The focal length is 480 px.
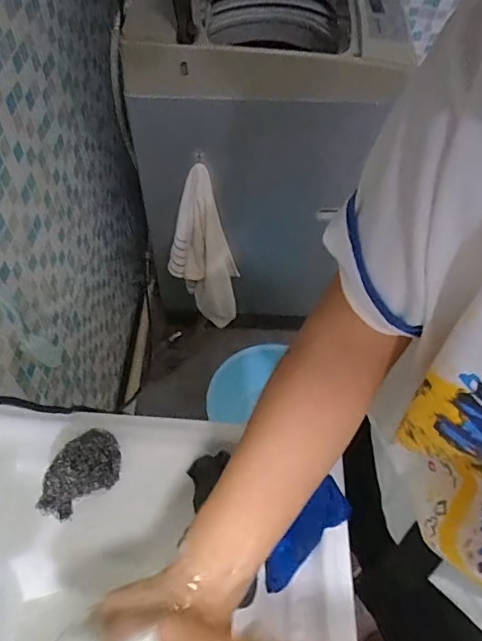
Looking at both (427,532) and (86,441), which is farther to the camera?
(86,441)

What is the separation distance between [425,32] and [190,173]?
0.798m

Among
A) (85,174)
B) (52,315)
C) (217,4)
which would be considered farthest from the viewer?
(217,4)

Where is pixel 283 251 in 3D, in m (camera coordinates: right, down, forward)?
(0.112, -0.184, 1.285)

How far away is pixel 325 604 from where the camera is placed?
469 millimetres

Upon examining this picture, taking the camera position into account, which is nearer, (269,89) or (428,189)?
(428,189)

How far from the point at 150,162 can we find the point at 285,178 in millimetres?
310

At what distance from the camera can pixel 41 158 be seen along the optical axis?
31.44 inches

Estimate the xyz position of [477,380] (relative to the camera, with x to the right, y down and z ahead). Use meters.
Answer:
(0.134, 0.034, 0.284)

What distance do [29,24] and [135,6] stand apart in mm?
300

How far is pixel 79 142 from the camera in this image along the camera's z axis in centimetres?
95.4

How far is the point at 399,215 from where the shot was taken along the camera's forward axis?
0.278 meters

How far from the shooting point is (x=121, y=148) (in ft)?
3.961

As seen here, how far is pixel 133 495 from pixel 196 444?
87 mm

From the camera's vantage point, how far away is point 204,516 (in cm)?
36.8

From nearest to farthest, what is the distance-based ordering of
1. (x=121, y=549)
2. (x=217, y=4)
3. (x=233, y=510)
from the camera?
(x=233, y=510) → (x=121, y=549) → (x=217, y=4)

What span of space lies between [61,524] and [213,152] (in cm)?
76.4

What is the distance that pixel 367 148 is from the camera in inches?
43.71

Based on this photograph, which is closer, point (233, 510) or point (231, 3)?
point (233, 510)

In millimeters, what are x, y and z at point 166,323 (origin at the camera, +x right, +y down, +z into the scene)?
(-243, 8, 1541)

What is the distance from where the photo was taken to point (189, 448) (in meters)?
0.548

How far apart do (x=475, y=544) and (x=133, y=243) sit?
1270mm

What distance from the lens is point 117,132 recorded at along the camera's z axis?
3.838 ft
